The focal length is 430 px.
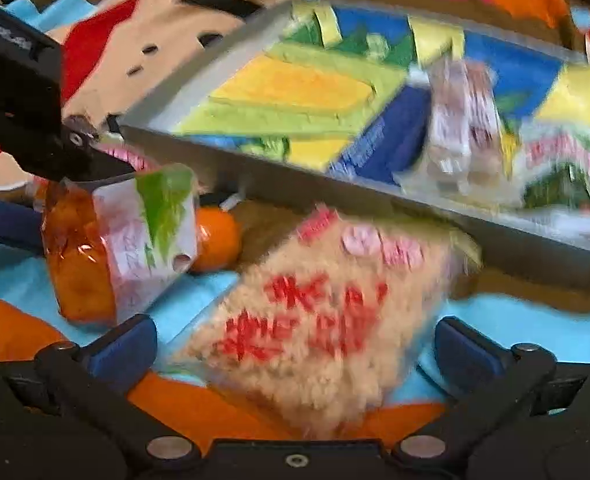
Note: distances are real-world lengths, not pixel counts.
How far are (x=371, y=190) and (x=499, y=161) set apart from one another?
6.4cm

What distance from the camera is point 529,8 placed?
370 millimetres

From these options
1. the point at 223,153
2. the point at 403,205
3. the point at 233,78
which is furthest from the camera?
the point at 233,78

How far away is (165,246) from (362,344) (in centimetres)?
7.7

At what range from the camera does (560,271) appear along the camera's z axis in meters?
0.167

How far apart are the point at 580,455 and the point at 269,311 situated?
10.5 centimetres

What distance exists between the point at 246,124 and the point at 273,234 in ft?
0.372

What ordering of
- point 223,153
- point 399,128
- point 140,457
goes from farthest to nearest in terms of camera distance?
1. point 399,128
2. point 223,153
3. point 140,457

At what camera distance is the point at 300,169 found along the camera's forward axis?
0.654ft

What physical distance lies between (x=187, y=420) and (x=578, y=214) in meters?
0.185

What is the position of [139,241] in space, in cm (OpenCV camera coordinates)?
(-5.4, 0.1, 14.3)

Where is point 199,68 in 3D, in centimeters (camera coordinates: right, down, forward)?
(-7.1, -12.7, 29.9)

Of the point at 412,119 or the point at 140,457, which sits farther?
the point at 412,119

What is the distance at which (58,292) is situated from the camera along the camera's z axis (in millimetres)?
136

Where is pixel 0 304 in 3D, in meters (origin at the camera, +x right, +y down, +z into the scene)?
(-0.115, 0.026, 0.139)

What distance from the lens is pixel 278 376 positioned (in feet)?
0.397

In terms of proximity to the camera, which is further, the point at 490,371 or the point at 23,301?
the point at 23,301

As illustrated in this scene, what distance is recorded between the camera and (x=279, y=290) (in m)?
0.148

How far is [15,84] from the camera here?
9.2cm

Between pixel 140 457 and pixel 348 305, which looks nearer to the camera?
pixel 140 457

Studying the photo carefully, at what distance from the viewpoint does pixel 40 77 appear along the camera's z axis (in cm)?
9.5

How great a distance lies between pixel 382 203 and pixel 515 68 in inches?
9.49

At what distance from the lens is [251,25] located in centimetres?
34.0
